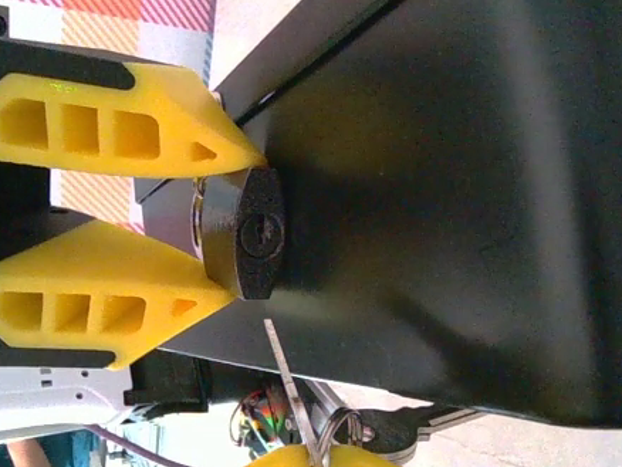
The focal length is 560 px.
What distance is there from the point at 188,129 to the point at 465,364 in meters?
0.080

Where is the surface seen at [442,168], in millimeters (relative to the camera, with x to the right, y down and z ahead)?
(21, -11, 92)

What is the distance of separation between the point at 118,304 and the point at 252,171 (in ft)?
0.165

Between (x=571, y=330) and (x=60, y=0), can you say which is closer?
(x=571, y=330)

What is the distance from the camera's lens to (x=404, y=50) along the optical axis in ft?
0.318

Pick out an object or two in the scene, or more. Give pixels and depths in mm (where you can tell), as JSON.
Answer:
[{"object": "key", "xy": [290, 378]}, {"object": "padlock", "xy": [249, 230], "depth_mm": 133}]

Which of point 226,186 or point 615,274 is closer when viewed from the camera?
point 615,274

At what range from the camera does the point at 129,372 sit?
1.531 ft

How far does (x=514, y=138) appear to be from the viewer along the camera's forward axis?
3.12 inches

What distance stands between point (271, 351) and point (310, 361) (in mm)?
21

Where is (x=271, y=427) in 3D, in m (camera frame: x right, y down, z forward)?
(-0.038, 0.192, 0.537)

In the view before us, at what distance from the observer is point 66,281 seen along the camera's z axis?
13.5 cm

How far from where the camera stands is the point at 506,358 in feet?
0.269

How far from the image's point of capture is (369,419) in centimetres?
10.0

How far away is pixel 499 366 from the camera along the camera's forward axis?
0.273ft

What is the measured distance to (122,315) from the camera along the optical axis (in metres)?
0.145

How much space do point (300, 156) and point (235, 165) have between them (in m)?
0.016

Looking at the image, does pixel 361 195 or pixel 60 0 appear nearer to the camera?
pixel 361 195
